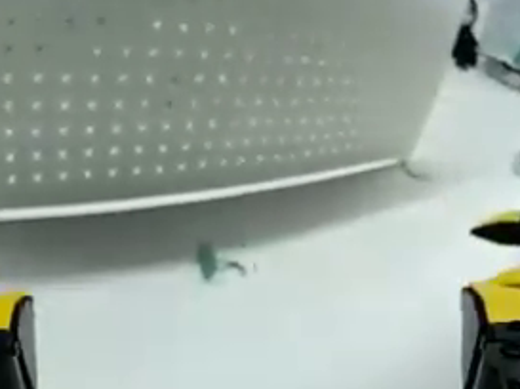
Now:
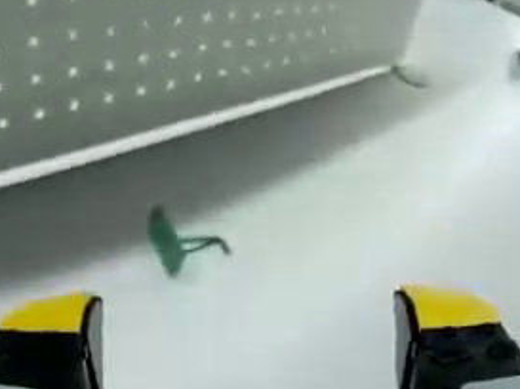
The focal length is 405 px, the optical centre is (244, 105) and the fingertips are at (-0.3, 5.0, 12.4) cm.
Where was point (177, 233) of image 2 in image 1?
[216, 257]
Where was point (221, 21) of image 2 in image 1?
[260, 123]
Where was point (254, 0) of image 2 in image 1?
[286, 110]
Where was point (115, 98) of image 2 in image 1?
[171, 167]
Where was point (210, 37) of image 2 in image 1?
[251, 132]
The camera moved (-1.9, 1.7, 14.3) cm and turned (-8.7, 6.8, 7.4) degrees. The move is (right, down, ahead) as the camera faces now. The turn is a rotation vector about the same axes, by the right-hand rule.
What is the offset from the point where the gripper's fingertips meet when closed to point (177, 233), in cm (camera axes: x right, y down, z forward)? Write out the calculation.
Same point in image 1: (216, 257)
Lens distortion: too large to triangulate
Depth by eye ≈ 24.3 cm
Right of the camera ≈ -4.2 cm
Down from the camera ≈ 8.0 cm
From the fingertips = (right, down, depth) − fingertips = (-4.2, 8.0, 24.3) − (-0.3, 5.0, 12.4) = (-3.9, 3.0, 11.9) cm
Would the fingertips close on that exact spot? no
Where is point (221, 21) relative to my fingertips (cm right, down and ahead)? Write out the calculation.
Same point in image 1: (260, 123)
Lens distortion: small
Corrected for the turn = (260, 123) rotated by (8.7, -6.8, -7.4) degrees = (210, 62)
Disparity in y = 62 − 21 = 41 px
Pixels from centre = 62 − 105 = -43 px
Depth = (focal length × move down − pixels from centre × move ahead) ÷ disparity = (405 × 1.7 − (-43) × 14.3) ÷ 41 = (688.5 − (-614.9)) ÷ 41 = 1303.4 ÷ 41 = 31.8 cm
Right of the camera = (x − centre x) × depth ÷ focal length = (221 − 244) × 31.8 ÷ 405 = -1.8 cm
Down from the camera = (y − centre y) × depth ÷ focal length = (21 − 105) × 31.8 ÷ 405 = -6.6 cm
From the fingertips = (right, down, depth) − fingertips = (-1.8, -6.6, 31.8) − (-0.3, 5.0, 12.4) = (-1.5, -11.6, 19.4) cm
Would the fingertips close on that exact spot? no
